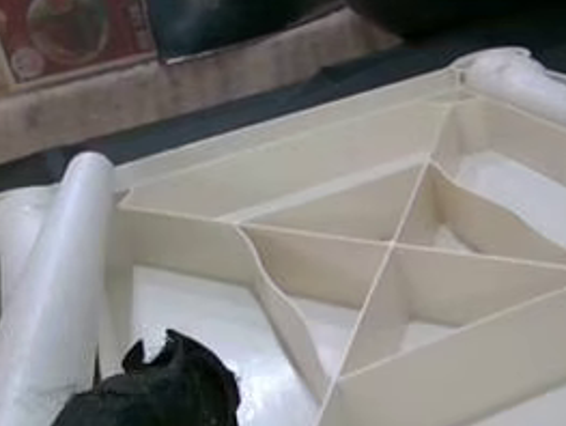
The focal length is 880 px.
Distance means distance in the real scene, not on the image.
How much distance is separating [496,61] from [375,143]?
0.301 ft

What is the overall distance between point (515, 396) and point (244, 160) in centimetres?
29.4

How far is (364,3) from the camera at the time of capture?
910 millimetres

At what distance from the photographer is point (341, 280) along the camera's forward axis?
357 mm

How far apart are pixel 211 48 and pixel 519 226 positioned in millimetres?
797

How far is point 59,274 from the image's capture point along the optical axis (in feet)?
1.165

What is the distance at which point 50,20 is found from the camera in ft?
3.609

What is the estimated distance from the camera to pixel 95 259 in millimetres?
393

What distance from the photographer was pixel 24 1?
43.02 inches

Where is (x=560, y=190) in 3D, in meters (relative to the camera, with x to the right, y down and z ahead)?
(0.139, -0.012, 0.428)

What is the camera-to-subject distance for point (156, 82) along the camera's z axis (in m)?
1.094

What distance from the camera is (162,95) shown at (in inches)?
43.19

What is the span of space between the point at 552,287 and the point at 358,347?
6.8 centimetres

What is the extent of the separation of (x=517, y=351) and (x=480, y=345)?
0.040 feet

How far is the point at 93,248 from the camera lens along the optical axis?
1.314ft

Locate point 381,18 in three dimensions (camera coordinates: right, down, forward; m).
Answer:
(0.103, -0.196, 0.908)

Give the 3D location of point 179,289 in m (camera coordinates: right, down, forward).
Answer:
(-0.046, 0.037, 0.425)

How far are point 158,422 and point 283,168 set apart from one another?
0.440 meters
